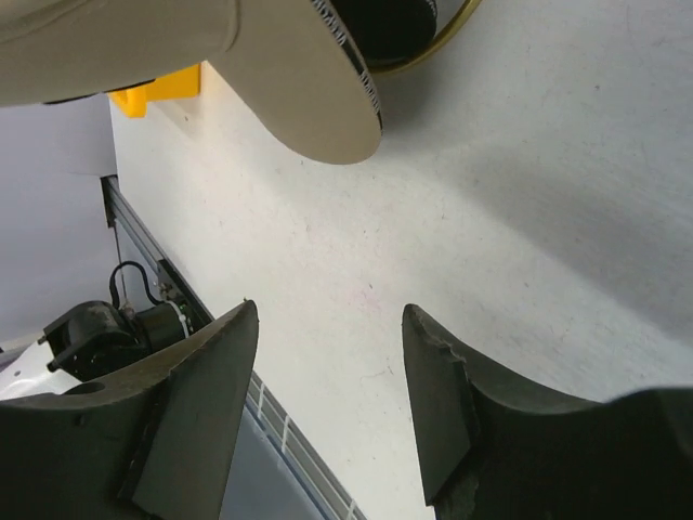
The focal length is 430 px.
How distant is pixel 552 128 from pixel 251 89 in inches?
4.64

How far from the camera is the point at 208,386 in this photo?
0.322 feet

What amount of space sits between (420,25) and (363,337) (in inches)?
7.36

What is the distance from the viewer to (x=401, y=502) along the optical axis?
1.004 feet

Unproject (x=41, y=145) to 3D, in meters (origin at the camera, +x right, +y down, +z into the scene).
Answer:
(-0.446, -0.176, 0.612)

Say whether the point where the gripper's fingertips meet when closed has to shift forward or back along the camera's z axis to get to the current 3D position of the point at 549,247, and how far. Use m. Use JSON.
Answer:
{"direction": "forward", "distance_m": 0.025}

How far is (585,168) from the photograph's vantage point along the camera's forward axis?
156 millimetres

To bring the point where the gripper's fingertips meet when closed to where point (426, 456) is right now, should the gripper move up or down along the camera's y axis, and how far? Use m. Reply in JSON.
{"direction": "down", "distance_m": 0.032}

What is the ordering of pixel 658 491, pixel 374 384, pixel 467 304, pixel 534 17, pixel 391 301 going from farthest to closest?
pixel 374 384 > pixel 391 301 > pixel 467 304 > pixel 534 17 > pixel 658 491

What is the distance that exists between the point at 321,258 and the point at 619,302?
18.7 cm

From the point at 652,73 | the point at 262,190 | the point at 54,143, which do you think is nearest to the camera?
the point at 652,73

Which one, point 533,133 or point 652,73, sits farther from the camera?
point 533,133

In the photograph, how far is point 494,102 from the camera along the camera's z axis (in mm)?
176

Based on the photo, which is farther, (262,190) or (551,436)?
(262,190)

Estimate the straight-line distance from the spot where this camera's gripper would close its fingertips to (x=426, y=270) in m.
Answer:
0.094

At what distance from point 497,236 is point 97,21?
167mm

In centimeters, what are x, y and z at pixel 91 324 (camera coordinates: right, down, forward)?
(-27.6, 6.3, 45.4)

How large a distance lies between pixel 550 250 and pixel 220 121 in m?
0.290

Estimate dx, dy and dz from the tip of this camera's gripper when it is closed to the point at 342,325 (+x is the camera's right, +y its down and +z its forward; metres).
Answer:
(0.003, 0.025, 0.153)

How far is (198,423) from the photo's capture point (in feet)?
0.303

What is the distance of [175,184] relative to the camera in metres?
0.474

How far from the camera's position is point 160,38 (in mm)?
132

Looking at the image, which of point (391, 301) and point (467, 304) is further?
point (391, 301)

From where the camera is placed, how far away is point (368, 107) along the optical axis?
14.4 cm

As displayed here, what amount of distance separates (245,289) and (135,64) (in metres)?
0.287

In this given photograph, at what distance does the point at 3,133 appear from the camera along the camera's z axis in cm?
57.4

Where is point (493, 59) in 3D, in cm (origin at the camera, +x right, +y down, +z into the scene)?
(6.0, -8.4, 17.1)
